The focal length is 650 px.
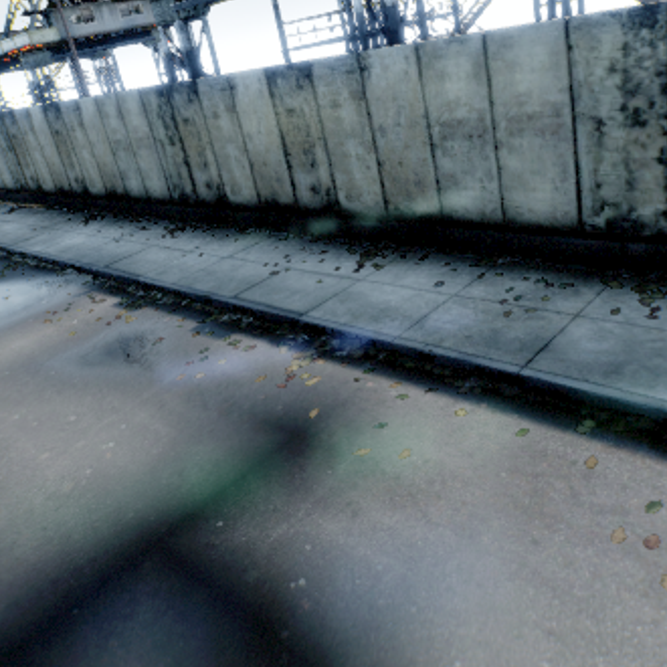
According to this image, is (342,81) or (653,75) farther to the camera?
(342,81)

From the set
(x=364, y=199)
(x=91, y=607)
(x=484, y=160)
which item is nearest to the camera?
(x=91, y=607)

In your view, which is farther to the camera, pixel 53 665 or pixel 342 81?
pixel 342 81

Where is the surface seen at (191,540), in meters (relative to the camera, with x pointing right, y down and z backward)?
(-1.34, 1.91, -6.30)

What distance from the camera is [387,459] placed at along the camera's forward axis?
6.74 metres

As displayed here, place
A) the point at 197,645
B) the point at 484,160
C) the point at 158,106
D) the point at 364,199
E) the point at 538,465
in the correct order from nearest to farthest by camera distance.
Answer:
the point at 197,645 < the point at 538,465 < the point at 484,160 < the point at 364,199 < the point at 158,106

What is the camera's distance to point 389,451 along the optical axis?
686cm

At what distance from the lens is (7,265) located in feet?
56.2

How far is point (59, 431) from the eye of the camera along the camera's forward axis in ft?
28.4

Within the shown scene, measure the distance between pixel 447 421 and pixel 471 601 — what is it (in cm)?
230

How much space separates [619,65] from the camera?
25.5ft

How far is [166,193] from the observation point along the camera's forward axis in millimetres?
16721

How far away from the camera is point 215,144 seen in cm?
1431

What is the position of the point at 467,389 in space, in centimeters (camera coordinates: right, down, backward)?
(156, 61, -757)

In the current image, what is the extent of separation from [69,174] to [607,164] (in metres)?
17.3

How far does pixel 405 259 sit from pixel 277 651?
7.23 meters

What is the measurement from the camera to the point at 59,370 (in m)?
10.4

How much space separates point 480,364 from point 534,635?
3.41m

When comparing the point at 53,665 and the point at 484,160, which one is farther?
the point at 484,160

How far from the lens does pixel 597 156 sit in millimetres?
8515

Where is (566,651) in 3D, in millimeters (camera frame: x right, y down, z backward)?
(1575, 2115, -4570)

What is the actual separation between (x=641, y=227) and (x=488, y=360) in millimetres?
3054

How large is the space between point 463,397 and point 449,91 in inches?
193
